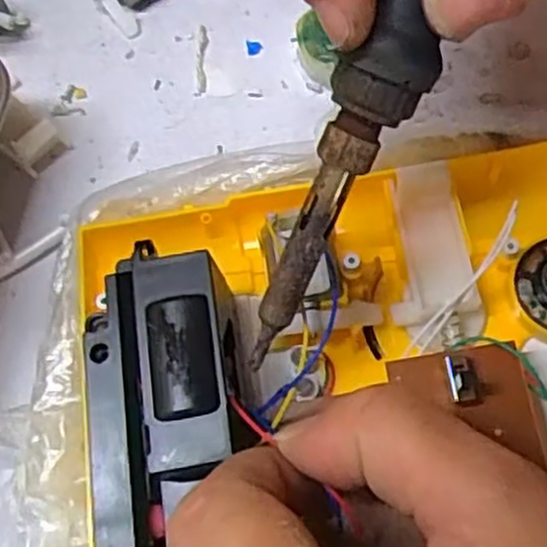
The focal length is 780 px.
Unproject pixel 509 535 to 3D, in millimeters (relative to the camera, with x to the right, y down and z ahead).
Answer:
(42, 46, 139)

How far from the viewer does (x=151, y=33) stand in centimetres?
30.0

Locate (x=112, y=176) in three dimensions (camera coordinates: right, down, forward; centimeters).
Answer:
(-5.7, -3.5, 28.1)

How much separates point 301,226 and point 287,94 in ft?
0.407

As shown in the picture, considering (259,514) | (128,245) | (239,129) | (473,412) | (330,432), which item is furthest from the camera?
(239,129)

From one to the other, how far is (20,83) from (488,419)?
0.207 m

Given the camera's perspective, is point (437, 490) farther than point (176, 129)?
No

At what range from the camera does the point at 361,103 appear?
0.532ft

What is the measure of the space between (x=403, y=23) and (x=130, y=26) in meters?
0.171

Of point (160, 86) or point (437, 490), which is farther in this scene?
point (160, 86)

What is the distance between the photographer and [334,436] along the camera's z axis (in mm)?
164

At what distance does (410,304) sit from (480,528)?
8.4cm

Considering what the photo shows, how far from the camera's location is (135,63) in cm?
29.7

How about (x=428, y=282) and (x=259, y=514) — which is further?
(x=428, y=282)

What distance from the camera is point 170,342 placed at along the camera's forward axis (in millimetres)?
182

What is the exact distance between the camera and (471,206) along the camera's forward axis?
234 millimetres

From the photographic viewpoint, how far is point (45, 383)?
0.224 meters

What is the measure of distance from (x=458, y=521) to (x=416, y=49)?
0.302ft

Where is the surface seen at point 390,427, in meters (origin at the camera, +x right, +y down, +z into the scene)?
(0.023, 0.031, 0.159)

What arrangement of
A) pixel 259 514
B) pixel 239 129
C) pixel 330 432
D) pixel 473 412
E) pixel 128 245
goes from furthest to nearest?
pixel 239 129 > pixel 128 245 > pixel 473 412 > pixel 330 432 > pixel 259 514

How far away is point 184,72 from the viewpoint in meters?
0.293

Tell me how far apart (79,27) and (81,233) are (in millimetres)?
117

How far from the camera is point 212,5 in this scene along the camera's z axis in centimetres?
30.4
